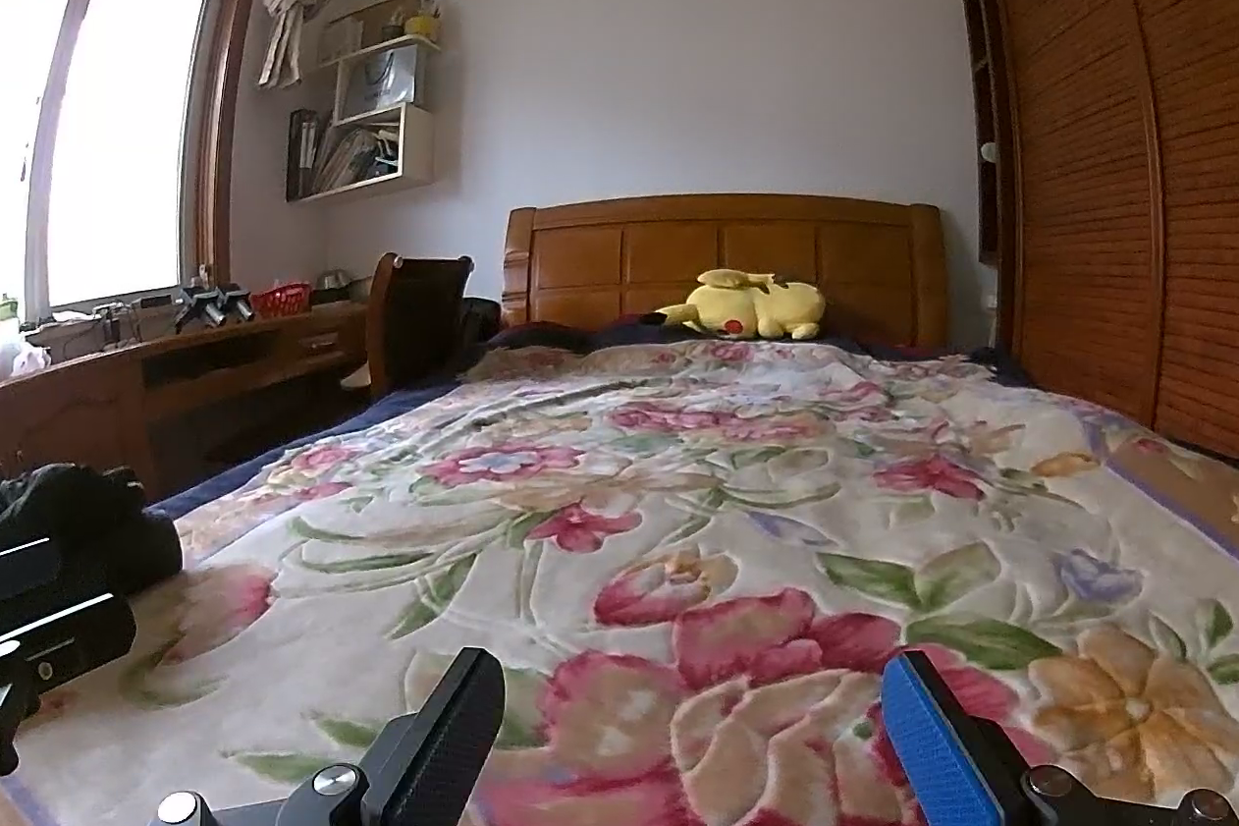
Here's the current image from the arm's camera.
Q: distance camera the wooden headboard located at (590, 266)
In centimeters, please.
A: 182.4 cm.
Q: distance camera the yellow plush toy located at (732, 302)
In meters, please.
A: 1.616 m.
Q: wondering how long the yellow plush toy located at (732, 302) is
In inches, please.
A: 15.0 in.
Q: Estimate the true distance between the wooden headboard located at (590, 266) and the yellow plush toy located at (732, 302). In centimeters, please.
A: 52.7 cm.
